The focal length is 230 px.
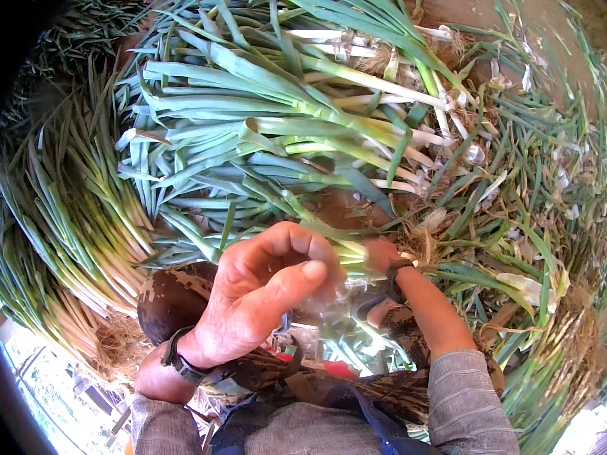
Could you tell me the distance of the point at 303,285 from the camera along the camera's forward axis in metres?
0.148

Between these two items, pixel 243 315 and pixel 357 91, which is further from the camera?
pixel 357 91

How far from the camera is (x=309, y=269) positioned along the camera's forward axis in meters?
0.153

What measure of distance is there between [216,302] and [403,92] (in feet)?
1.725

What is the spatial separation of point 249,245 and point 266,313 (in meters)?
0.048

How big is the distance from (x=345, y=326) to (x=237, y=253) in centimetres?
68.1

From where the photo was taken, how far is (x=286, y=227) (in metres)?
0.164

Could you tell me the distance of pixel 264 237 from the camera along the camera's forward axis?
16.2 centimetres

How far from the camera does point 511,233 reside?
603 millimetres

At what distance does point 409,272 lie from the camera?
0.435 m

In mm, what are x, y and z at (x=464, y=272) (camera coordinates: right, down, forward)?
(503, 145, 601)

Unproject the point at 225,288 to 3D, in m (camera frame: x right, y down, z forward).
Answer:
(-0.055, 0.041, 0.152)

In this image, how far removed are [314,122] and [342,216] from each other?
289 millimetres

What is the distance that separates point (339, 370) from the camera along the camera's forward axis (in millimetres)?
494

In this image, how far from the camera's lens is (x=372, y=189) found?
0.606m

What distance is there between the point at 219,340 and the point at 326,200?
556 mm

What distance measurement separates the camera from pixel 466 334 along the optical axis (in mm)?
281

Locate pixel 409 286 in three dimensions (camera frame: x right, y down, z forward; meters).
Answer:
(0.209, 0.119, 0.421)

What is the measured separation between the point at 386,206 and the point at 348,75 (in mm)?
384

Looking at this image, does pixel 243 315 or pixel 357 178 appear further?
pixel 357 178
